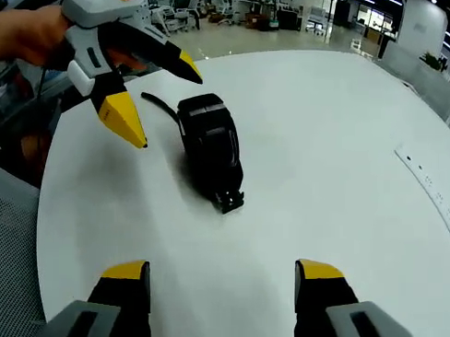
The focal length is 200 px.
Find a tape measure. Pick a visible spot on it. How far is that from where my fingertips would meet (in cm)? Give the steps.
Where the fingertips would meet: pixel (231, 259), depth ≈ 12.5 cm
Tape measure: pixel (211, 145), depth ≈ 16.3 cm
Ahead = object depth - fingertip depth = 16.3 - 12.5 = 3.8 cm
Right of the fingertips ≈ -1.6 cm
Down from the fingertips ≈ -8.3 cm
Distance = sqrt(ahead^2 + right^2 + down^2) = sqrt(3.8^2 + (-1.6)^2 + (-8.3)^2) = 9.3 cm
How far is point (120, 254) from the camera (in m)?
0.16
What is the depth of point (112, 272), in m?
0.08
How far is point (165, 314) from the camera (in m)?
0.13
